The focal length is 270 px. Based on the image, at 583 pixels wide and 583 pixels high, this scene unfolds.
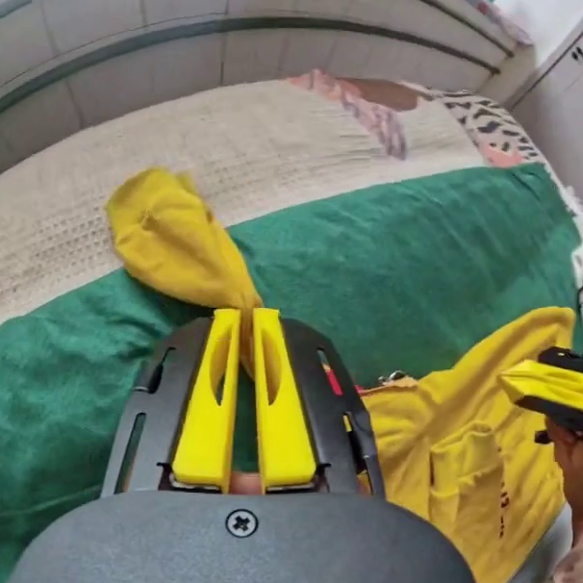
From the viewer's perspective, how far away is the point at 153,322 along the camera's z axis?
0.591 feet

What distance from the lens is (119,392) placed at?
15.7cm

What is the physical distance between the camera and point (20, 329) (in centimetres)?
14.5

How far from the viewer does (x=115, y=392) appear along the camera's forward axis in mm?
156

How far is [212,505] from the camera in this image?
43 millimetres
